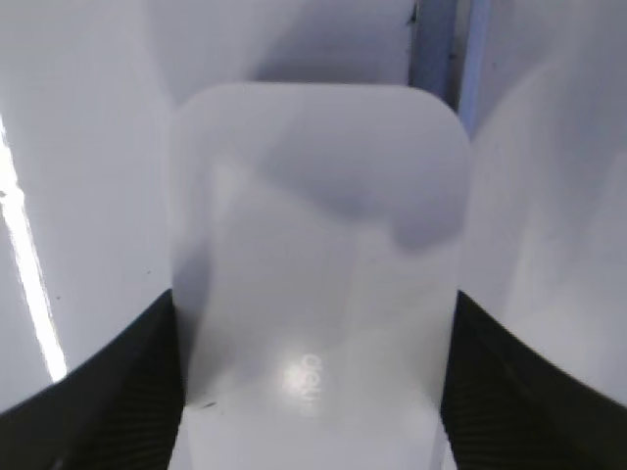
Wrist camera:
In the comparison between pixel (48, 420) and pixel (233, 271), the closer to the camera is pixel (48, 420).
Measured from the camera, the farther of pixel (479, 191) and the eraser located at (314, 245) is pixel (479, 191).
Along the camera's viewing axis, pixel (494, 413) is eighty-one millimetres out.
The distance between the lens and pixel (338, 214) is ninety-eight millimetres.
